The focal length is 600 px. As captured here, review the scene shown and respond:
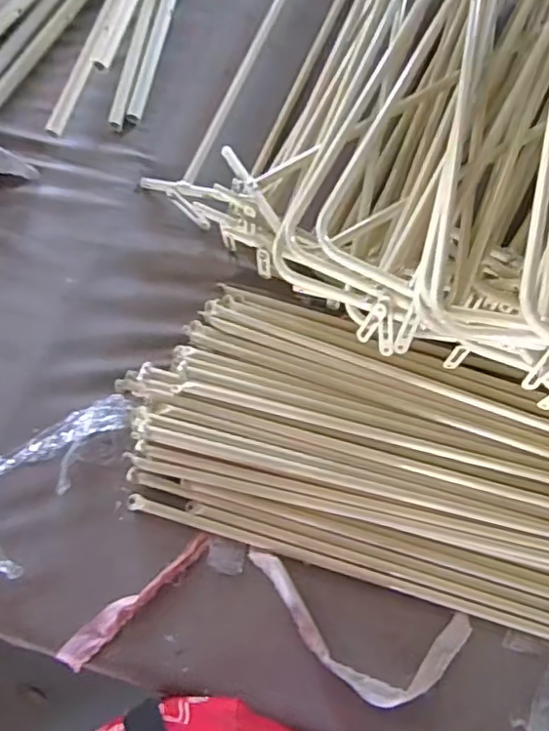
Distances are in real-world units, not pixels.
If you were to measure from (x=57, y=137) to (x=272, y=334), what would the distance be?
406 mm

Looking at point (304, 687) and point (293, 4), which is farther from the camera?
point (293, 4)

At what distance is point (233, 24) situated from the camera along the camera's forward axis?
38.45 inches

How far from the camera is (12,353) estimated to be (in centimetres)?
76.4

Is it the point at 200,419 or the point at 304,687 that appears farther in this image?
the point at 200,419

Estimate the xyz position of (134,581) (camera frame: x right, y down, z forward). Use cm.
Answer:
(-16.1, 25.2, 69.2)

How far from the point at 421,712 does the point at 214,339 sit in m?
0.51

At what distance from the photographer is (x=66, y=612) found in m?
0.68

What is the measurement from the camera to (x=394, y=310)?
2.171ft

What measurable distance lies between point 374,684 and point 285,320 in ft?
1.49

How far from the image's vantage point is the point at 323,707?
64.7cm

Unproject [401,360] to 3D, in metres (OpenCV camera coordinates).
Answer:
(0.165, -0.004, 0.768)

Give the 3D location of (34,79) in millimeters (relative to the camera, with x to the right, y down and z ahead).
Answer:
(-342, -407, 932)

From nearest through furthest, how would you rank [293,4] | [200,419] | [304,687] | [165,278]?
[304,687] < [200,419] < [165,278] < [293,4]

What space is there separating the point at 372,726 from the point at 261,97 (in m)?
0.86

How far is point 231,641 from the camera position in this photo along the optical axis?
0.67 metres

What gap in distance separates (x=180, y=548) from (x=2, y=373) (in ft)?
0.99

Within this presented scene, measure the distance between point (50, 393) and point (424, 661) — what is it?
0.55m

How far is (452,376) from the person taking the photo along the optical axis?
0.75 metres

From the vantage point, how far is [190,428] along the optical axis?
0.74 m

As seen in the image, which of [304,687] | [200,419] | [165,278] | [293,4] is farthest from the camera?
[293,4]

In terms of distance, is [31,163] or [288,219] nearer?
[288,219]

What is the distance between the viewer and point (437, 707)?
649mm
